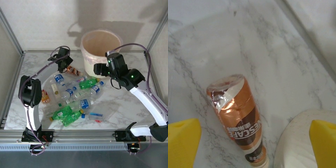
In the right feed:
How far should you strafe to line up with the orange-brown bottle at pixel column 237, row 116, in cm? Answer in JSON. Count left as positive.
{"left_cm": 2.3}
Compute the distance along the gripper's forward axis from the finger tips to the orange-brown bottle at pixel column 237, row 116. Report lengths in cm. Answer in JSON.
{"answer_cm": 6.0}
